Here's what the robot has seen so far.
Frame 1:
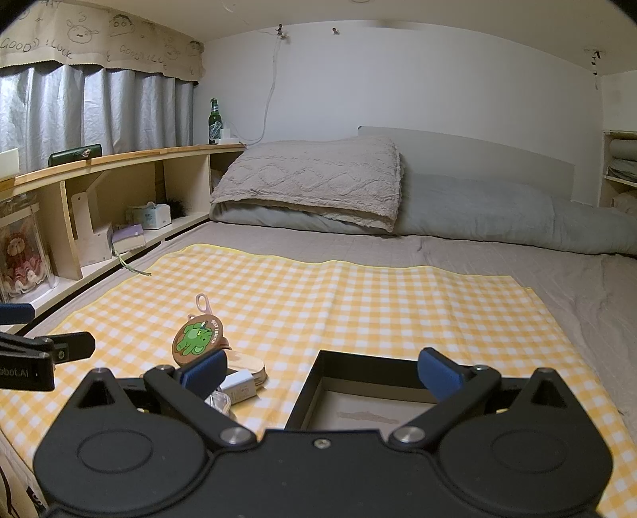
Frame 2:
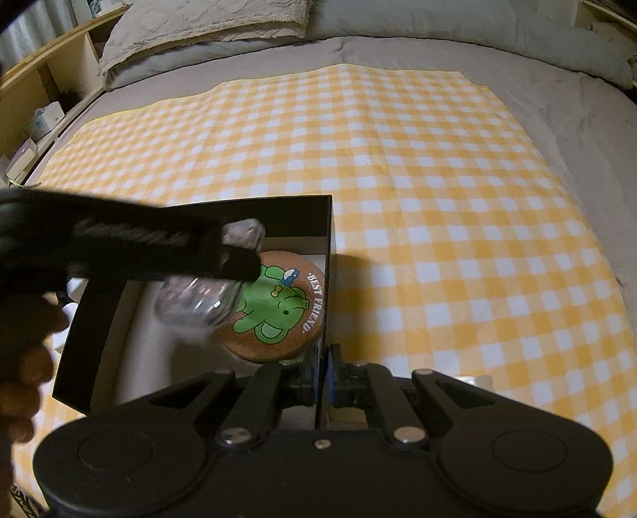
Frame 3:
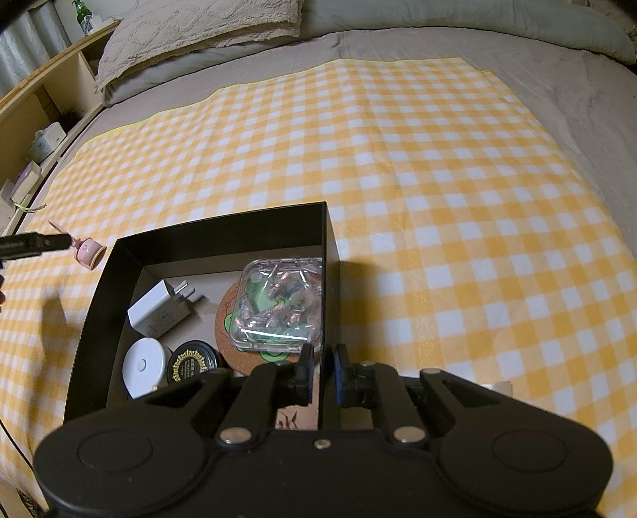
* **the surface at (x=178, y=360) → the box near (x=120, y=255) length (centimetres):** 11.3
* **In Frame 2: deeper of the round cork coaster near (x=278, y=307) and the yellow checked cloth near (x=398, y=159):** yellow checked cloth
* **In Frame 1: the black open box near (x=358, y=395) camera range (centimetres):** 36.4
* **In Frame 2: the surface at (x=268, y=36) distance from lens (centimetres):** 62.2
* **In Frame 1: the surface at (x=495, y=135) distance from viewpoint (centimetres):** 111.8
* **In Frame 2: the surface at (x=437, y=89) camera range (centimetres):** 43.4
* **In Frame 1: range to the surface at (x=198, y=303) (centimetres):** 57.1
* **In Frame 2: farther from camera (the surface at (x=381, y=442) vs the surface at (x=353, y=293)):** surface at (x=353, y=293)
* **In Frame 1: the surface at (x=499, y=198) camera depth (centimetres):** 102.7
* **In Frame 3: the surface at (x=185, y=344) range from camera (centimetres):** 20.9
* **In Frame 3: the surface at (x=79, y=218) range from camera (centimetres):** 38.3
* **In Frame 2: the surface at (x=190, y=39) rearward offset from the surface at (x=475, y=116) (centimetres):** 21.7
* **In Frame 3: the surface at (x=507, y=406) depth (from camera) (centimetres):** 6.0
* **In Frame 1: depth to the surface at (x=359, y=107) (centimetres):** 119.9
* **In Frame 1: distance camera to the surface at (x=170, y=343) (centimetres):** 44.6
